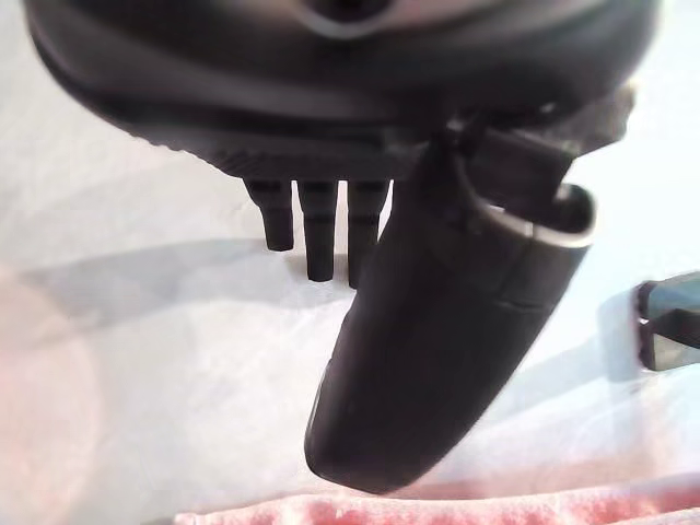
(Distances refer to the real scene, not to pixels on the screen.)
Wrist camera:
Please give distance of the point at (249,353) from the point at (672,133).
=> about 28.8 cm
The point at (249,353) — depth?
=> about 20.0 cm
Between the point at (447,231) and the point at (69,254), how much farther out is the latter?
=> about 13.9 cm
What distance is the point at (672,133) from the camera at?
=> about 19.5 cm
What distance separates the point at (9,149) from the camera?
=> about 18.3 cm
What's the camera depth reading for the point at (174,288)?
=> about 19.4 cm
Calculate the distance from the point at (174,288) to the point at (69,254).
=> about 6.3 cm
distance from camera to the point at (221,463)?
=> about 20.6 cm
